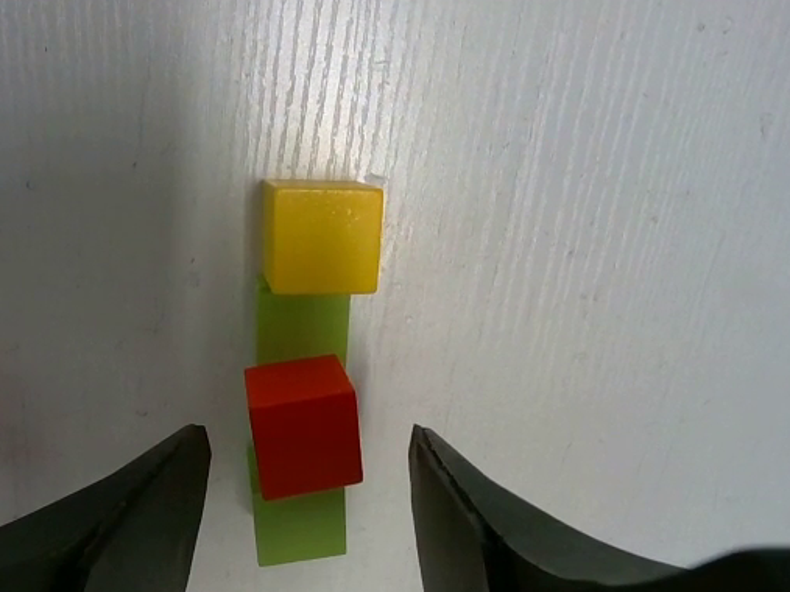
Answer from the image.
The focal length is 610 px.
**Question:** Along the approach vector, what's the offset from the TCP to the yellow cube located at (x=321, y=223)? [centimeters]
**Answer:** 3.1 centimeters forward.

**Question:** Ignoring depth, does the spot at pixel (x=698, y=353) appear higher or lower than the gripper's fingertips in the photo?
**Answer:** In the photo, the spot at pixel (x=698, y=353) appears higher than the gripper's fingertips.

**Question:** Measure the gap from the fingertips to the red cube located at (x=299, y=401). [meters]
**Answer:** 0.014 meters away.

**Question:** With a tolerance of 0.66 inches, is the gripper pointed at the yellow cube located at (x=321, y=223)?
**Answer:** no

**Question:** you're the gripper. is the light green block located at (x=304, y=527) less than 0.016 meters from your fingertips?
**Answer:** no

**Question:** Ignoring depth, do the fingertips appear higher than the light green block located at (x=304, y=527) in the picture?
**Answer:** Yes.

